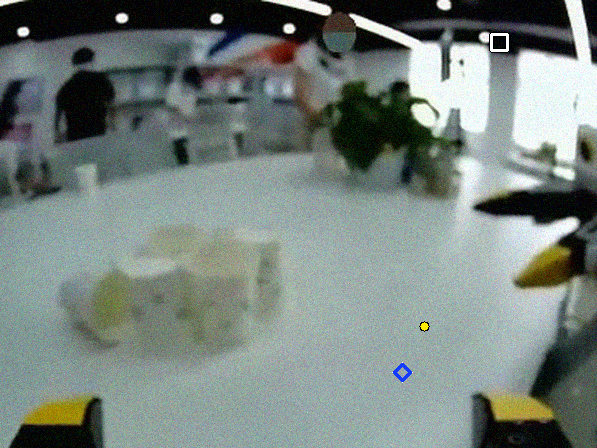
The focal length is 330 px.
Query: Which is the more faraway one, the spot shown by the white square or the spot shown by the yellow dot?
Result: spot shown by the white square
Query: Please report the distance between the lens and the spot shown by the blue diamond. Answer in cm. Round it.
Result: 28
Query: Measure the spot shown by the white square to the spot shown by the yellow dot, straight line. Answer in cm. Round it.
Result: 587
